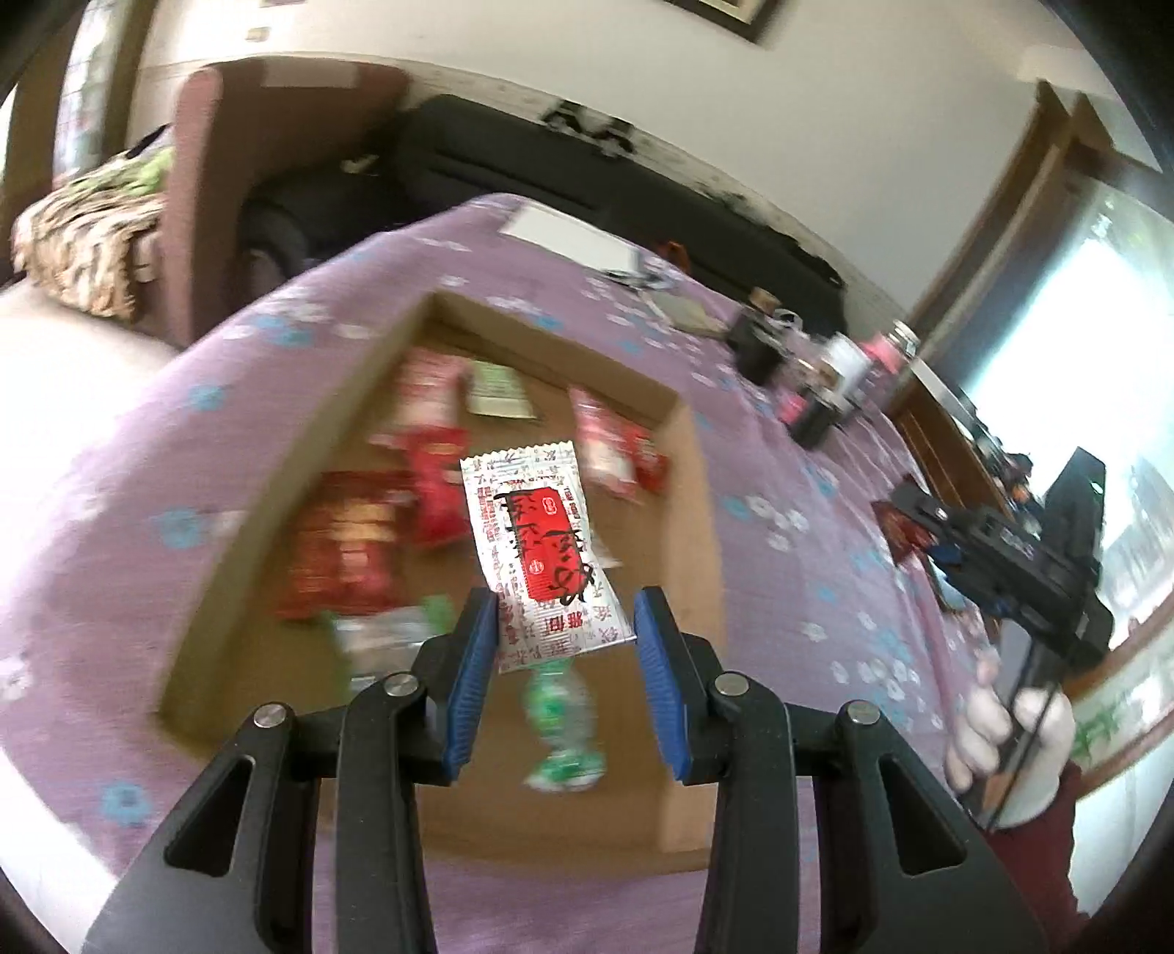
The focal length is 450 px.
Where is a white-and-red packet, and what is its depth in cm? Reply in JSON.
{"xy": [527, 508], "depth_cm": 14.2}
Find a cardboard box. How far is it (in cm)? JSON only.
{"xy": [238, 660], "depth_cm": 13.0}
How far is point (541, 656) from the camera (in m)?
0.122
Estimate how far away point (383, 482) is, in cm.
19.7
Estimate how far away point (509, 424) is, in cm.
27.9
